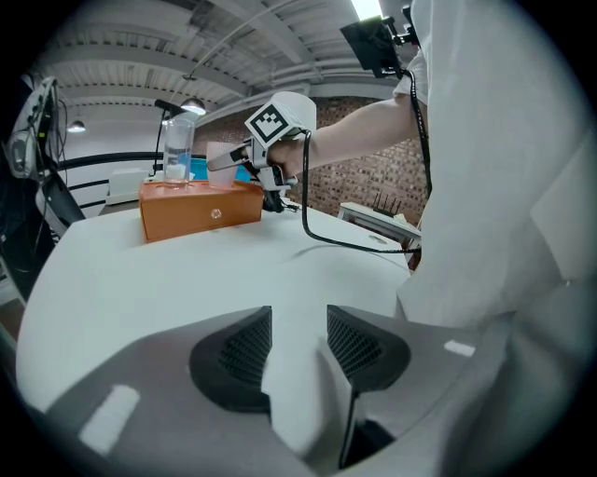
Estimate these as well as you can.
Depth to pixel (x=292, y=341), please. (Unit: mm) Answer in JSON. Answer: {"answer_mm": 103}
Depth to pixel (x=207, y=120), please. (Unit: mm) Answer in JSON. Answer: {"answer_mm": 3319}
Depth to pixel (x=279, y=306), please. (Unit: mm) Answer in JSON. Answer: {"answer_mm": 136}
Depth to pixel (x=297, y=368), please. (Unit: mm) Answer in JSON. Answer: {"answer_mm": 83}
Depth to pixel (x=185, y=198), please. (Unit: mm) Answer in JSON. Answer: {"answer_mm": 187}
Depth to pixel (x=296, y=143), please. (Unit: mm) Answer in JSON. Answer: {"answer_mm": 243}
